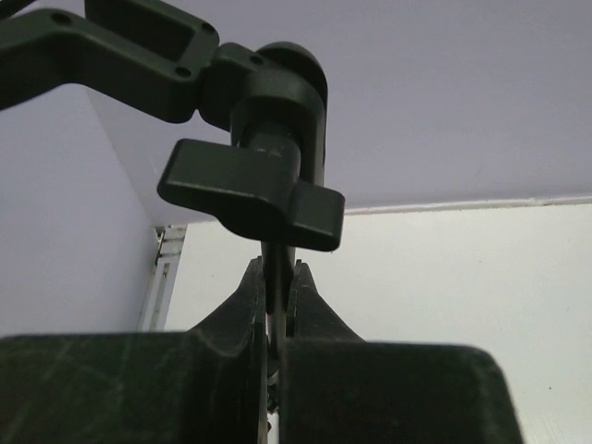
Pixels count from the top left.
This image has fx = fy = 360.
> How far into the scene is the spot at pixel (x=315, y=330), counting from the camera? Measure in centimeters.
approx. 8.0 cm
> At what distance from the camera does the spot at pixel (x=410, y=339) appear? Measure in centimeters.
approx. 43.2 cm
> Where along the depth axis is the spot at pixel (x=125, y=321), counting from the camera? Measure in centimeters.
approx. 45.7 cm
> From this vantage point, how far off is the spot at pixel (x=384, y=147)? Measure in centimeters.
approx. 50.0 cm
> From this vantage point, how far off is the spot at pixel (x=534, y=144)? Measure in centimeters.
approx. 51.0 cm
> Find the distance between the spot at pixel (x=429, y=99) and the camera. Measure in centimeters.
approx. 45.0 cm
